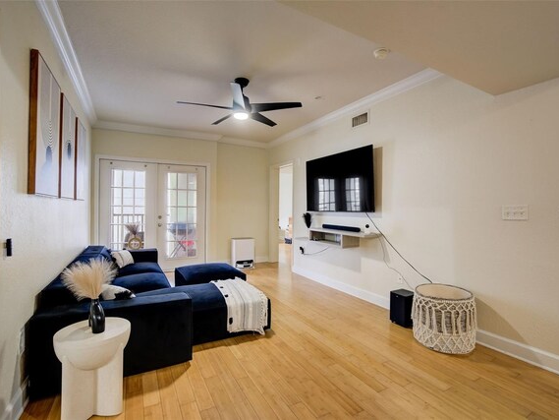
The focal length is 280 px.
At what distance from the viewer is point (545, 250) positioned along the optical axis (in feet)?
7.08

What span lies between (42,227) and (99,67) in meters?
1.82

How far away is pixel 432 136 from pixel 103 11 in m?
3.12

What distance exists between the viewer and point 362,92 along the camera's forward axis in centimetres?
346

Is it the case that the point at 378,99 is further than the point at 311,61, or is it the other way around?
the point at 378,99

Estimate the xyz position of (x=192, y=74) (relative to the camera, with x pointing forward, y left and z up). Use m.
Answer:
(3.01, 0.94, 1.46)

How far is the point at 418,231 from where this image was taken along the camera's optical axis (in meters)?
3.07

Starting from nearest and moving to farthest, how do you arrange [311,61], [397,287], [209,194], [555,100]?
[555,100] → [311,61] → [397,287] → [209,194]

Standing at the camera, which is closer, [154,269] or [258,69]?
[258,69]

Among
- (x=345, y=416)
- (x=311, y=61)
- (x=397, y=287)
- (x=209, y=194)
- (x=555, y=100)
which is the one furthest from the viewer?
(x=209, y=194)

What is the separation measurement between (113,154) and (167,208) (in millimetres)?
1281

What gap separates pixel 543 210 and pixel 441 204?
0.79 metres

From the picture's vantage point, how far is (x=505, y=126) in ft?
7.80

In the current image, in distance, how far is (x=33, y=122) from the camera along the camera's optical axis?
70.5 inches

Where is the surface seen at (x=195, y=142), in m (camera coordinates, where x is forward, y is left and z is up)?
(5.54, 1.66, 1.35)

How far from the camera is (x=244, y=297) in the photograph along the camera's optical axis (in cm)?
273

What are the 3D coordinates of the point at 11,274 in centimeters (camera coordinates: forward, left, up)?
(153, 147, -35)

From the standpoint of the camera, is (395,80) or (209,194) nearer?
(395,80)

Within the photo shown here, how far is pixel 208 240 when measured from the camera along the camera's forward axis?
5.62 metres

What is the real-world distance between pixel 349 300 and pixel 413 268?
1.00 metres

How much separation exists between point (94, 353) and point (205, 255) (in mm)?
4133

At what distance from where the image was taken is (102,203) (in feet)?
15.9

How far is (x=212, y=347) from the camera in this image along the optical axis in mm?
2492
